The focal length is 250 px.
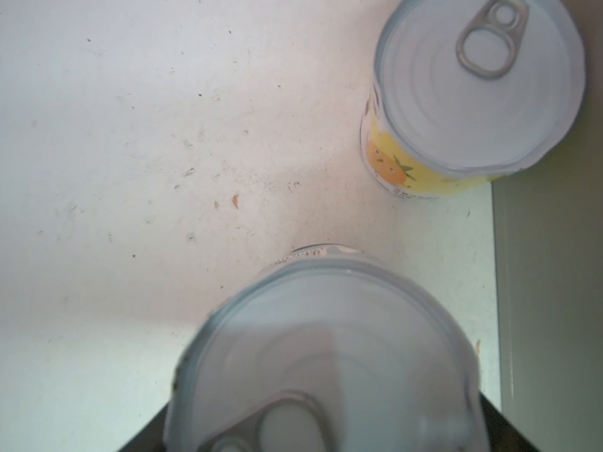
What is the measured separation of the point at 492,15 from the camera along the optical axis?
0.087 metres

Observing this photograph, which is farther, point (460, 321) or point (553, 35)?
point (460, 321)

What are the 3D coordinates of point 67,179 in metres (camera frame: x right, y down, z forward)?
(-0.153, -0.029, 0.180)

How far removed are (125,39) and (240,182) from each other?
0.404 feet

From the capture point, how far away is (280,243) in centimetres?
15.7

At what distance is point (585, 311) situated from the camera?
0.272 ft

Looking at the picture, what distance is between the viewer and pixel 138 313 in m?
0.168

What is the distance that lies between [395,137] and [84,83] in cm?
21.0

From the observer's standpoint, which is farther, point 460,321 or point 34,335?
point 34,335

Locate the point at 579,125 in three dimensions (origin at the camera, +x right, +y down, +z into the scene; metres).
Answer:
(0.105, -0.035, 0.086)

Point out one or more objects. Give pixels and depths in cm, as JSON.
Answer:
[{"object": "yellow-labelled can", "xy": [475, 90], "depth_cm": 8.7}, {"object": "counter wall", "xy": [586, 274], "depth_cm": 8.3}]

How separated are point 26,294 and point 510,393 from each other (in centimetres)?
29.3

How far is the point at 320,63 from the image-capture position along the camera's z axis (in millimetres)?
158

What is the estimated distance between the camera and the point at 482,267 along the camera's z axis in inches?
5.40

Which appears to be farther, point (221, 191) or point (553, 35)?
point (221, 191)

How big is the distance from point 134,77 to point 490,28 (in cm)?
20.3

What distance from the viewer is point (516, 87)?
0.084 m

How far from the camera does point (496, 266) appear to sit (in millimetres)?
136
